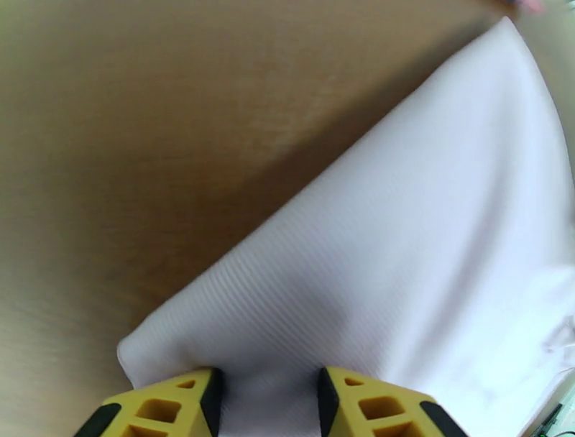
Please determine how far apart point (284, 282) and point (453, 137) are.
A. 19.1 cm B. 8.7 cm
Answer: B. 8.7 cm
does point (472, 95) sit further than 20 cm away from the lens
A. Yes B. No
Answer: B. No
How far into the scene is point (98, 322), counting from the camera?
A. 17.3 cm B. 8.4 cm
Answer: B. 8.4 cm
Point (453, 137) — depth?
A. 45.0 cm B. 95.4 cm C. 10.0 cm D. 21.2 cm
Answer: C. 10.0 cm
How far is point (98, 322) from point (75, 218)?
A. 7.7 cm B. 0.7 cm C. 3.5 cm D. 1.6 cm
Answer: C. 3.5 cm
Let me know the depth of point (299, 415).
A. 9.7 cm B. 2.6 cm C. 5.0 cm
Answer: A. 9.7 cm
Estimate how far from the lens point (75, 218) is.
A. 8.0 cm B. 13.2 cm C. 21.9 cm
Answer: A. 8.0 cm
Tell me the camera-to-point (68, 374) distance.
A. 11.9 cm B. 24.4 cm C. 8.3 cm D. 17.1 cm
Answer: C. 8.3 cm
